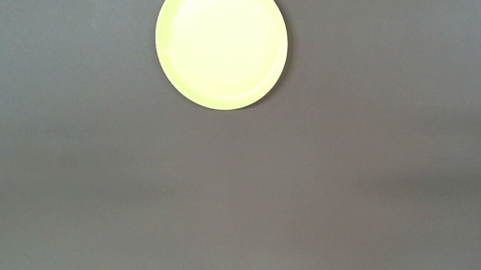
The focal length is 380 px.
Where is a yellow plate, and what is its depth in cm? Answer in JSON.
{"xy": [221, 34], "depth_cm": 53.2}
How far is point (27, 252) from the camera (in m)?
0.67
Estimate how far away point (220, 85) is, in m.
0.55
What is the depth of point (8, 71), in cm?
56.9
